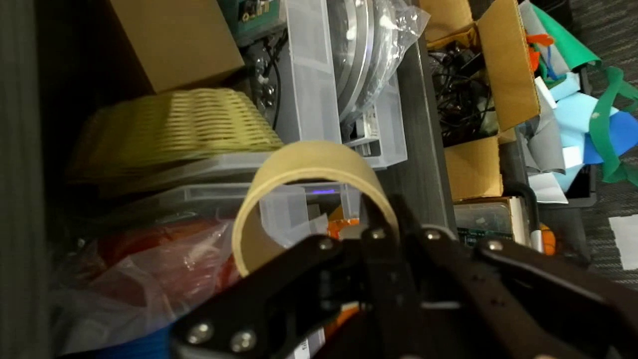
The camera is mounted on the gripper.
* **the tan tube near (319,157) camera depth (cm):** 15.7
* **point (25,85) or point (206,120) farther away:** point (206,120)
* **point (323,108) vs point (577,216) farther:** point (577,216)
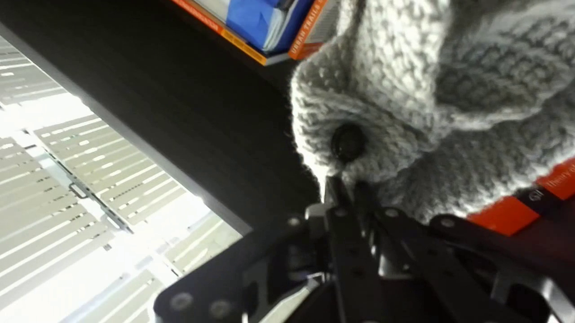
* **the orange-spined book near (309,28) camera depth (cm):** 40.8
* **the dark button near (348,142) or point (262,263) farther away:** dark button near (348,142)
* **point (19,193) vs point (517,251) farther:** point (19,193)
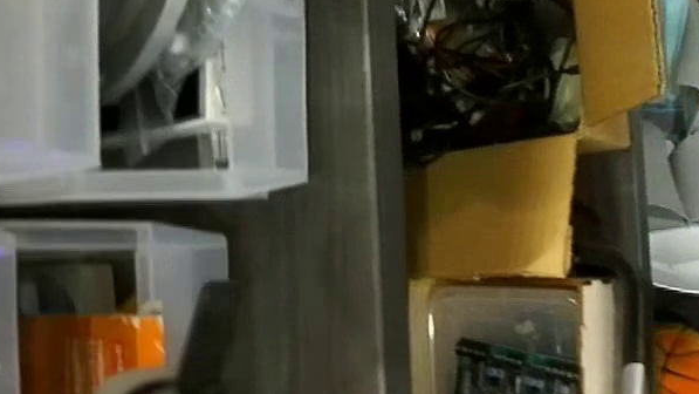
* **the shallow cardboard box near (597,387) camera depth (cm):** 59.9
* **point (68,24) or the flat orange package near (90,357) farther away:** flat orange package near (90,357)
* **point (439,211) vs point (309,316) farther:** point (439,211)
